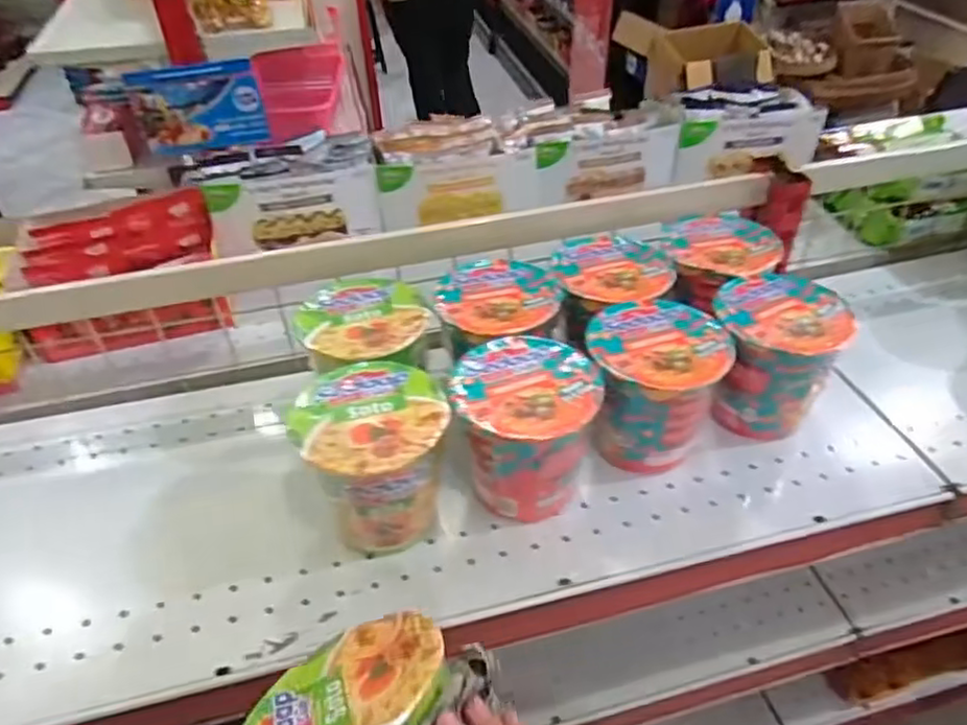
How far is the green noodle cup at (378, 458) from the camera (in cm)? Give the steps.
Opposite edges: (369, 361), (369, 555)
True size ≈ 14.4 cm
Size in pixels = 555 - 361 = 194 px
Focal length ≈ 690 px
Depth = focal length * true size / size in pixels = 690 * 14.4 / 194 = 51.2 cm
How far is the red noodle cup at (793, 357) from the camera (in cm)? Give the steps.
Opposite edges: (777, 272), (777, 440)
True size ≈ 14.2 cm
Size in pixels = 440 - 272 = 168 px
Depth = focal length * true size / size in pixels = 690 * 14.2 / 168 = 58.3 cm
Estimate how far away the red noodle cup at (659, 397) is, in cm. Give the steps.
Opposite edges: (659, 300), (659, 472)
True size ≈ 14.0 cm
Size in pixels = 472 - 300 = 172 px
Depth = focal length * true size / size in pixels = 690 * 14.0 / 172 = 56.2 cm
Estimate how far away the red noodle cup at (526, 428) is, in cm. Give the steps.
Opposite edges: (525, 335), (525, 523)
True size ≈ 14.5 cm
Size in pixels = 523 - 335 = 188 px
Depth = focal length * true size / size in pixels = 690 * 14.5 / 188 = 53.2 cm
